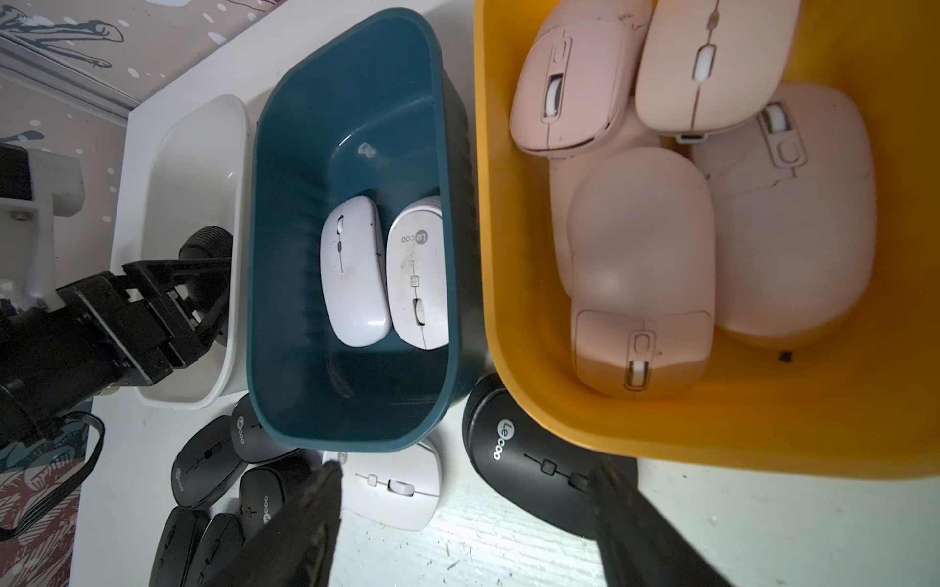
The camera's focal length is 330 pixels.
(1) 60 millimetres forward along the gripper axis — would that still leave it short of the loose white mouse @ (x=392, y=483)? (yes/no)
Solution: yes
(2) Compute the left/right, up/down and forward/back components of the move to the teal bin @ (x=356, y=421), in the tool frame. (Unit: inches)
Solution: 2.9 inches to the left, 3.0 inches down, 3.6 inches forward
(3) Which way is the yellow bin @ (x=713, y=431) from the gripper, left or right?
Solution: right
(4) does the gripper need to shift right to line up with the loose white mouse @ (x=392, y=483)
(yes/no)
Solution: no
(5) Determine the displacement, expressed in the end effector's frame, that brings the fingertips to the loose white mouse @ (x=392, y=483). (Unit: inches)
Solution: 1.9 inches to the left, 4.3 inches down, 2.9 inches forward
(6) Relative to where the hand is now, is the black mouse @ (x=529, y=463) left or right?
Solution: right
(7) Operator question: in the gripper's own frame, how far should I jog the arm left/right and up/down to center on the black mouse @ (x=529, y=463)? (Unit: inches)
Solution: 1.2 inches to the right, 2.5 inches down
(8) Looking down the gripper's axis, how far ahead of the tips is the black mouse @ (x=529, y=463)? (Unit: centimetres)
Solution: 5.3 centimetres
